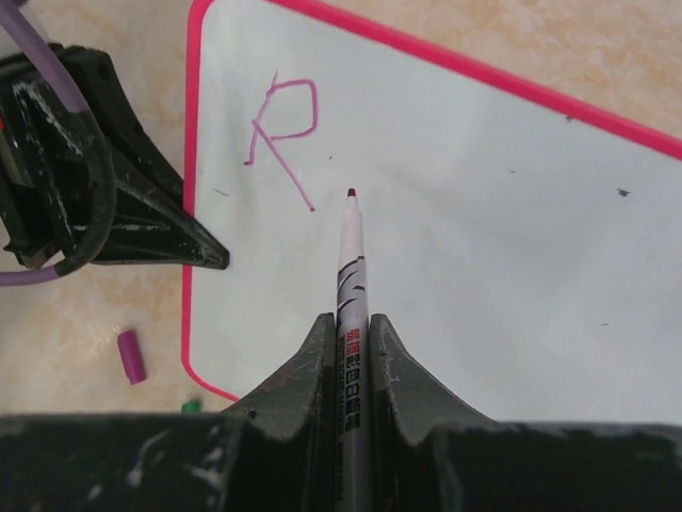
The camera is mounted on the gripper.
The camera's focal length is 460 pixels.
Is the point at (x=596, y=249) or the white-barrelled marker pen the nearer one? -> the white-barrelled marker pen
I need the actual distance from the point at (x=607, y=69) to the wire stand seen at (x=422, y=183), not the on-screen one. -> This photo doesn't show any wire stand.
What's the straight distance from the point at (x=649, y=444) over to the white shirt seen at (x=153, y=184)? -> I'd need a view that shows the white shirt, and this one doesn't.
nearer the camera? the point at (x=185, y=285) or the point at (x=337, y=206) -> the point at (x=337, y=206)
